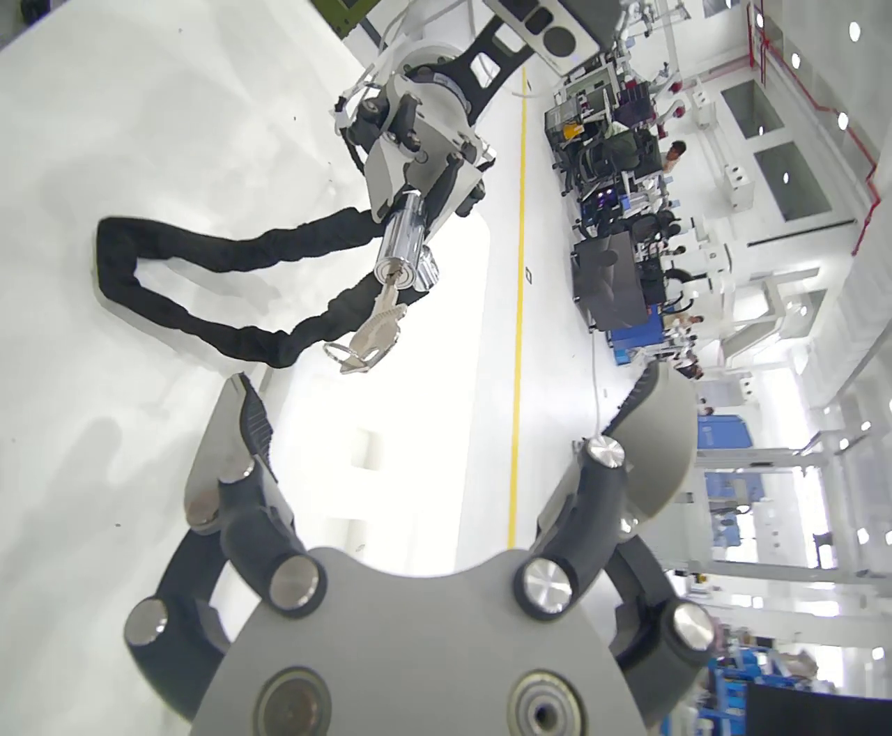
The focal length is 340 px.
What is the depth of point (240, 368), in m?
0.29
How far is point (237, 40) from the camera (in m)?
0.33
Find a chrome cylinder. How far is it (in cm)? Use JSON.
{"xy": [404, 231], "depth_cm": 15.5}
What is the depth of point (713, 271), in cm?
368.3
